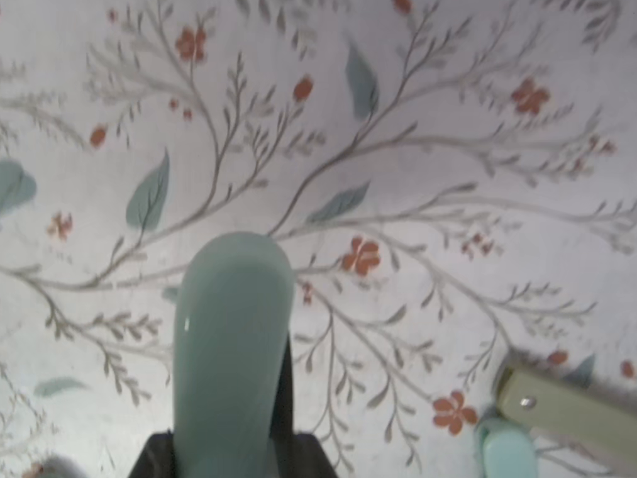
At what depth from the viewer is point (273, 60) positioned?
169 mm

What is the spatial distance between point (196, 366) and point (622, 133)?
0.656ft

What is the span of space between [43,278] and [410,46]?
6.93 inches

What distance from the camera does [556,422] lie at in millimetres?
204

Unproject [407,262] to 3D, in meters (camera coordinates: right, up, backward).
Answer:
(0.035, -0.009, -0.191)

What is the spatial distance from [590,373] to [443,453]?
71mm

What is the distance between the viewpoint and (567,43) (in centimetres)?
19.4

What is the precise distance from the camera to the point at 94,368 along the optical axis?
0.548 feet

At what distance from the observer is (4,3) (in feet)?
0.47

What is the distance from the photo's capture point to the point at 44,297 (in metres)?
0.16

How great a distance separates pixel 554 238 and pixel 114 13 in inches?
7.96

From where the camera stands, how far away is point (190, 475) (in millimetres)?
86

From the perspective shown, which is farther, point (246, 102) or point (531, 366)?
point (531, 366)

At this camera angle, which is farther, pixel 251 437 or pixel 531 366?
pixel 531 366

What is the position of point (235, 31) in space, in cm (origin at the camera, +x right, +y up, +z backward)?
(-3.4, 7.8, -16.4)

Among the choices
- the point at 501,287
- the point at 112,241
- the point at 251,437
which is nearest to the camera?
the point at 251,437

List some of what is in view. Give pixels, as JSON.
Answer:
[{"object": "pale mint-teal fruit knife", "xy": [232, 348]}]

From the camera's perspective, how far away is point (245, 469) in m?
0.09
